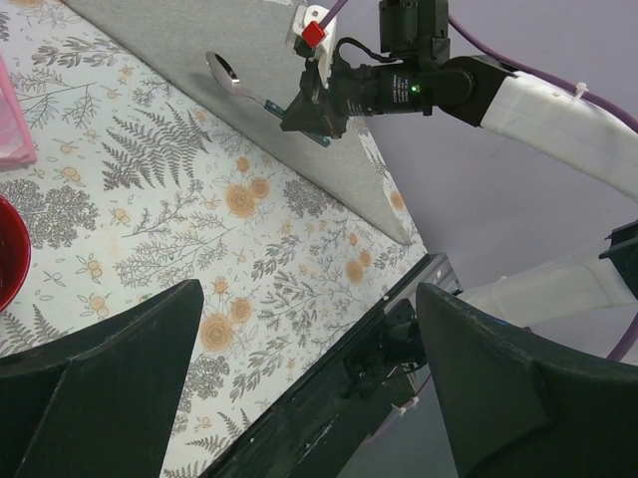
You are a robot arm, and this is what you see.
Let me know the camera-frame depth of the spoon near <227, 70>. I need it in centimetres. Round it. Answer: 51
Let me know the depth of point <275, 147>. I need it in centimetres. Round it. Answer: 58
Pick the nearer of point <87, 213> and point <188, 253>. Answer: point <87, 213>
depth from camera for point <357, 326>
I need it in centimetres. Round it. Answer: 59
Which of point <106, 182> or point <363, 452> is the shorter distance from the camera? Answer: point <106, 182>
